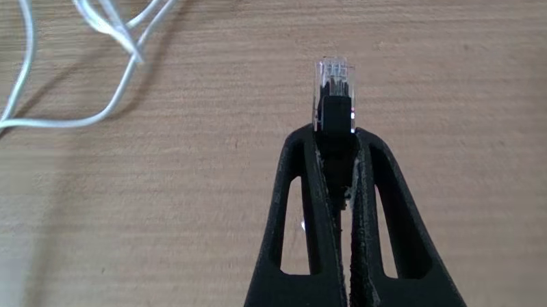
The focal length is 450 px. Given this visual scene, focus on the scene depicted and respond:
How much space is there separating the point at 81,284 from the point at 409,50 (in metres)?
0.175

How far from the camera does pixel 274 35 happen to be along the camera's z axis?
19.8 cm

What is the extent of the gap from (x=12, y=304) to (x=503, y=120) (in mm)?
226

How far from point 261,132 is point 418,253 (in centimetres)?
11.5

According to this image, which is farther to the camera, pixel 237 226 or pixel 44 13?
pixel 44 13

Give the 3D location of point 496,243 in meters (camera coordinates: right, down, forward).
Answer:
(0.093, 0.038, 0.178)

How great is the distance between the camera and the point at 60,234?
0.648 feet

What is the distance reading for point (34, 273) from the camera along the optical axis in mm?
196

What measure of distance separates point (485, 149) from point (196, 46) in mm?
135

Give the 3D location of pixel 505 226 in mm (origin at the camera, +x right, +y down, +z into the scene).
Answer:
(97, 31, 178)

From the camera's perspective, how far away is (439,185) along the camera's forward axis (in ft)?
0.601

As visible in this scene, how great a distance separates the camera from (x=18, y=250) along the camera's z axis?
19.8cm

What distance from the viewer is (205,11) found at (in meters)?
0.204

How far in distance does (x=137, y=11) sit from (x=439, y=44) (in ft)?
0.451

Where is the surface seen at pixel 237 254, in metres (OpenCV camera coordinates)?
(-0.015, 0.043, 0.188)

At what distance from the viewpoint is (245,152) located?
0.193 m

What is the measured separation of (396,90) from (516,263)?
0.088 metres

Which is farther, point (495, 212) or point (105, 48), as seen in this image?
point (105, 48)

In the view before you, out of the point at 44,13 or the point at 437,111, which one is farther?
the point at 44,13

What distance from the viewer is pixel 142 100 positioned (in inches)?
7.95

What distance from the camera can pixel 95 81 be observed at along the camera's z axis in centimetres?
20.6
